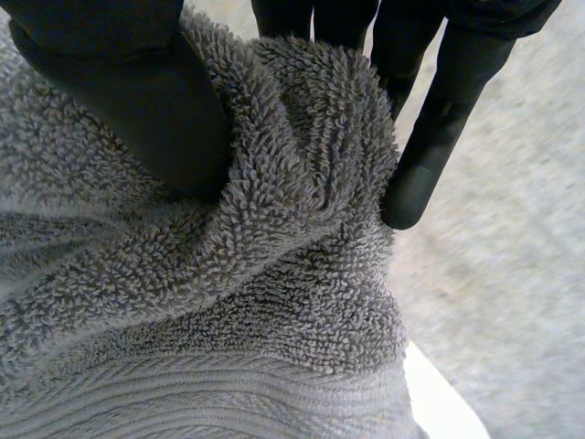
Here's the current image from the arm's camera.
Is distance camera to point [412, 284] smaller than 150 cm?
Yes

